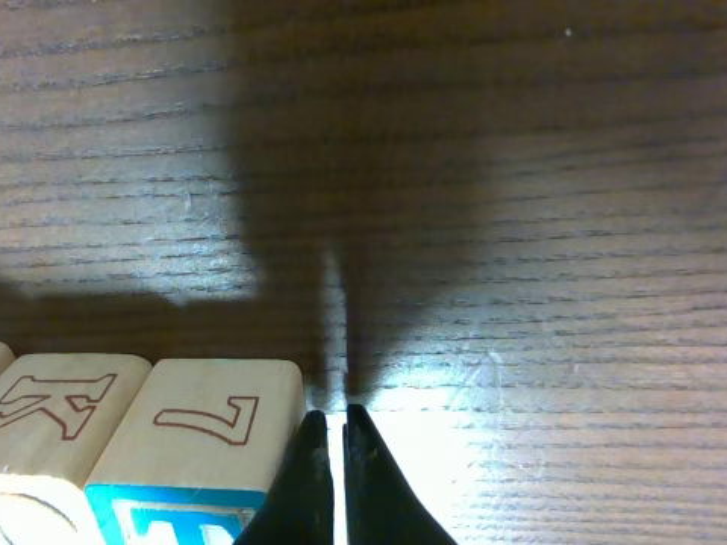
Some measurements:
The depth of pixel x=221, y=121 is 8 centimetres.
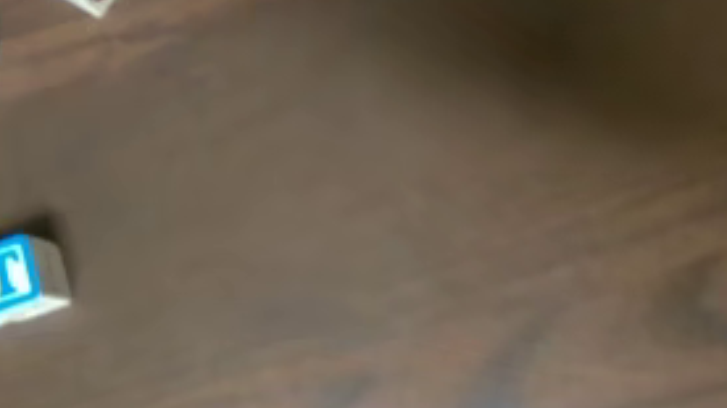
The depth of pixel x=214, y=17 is 42 centimetres.
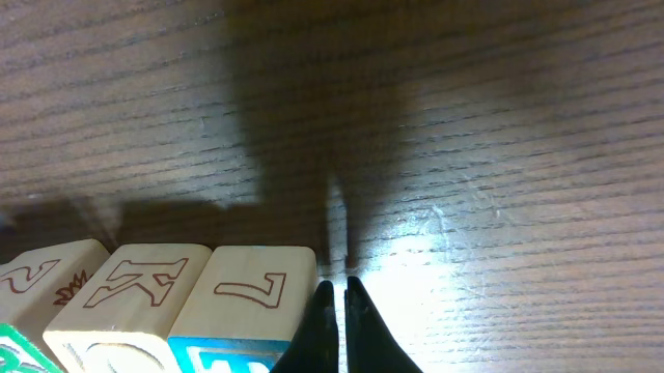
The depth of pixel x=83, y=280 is 10 centimetres.
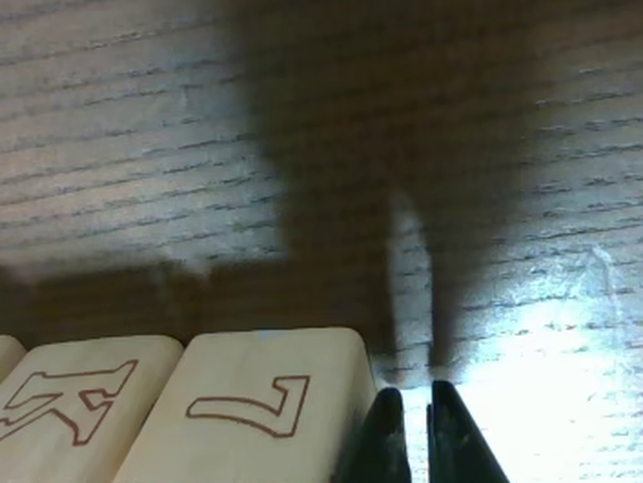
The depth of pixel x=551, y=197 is 8 centimetres.
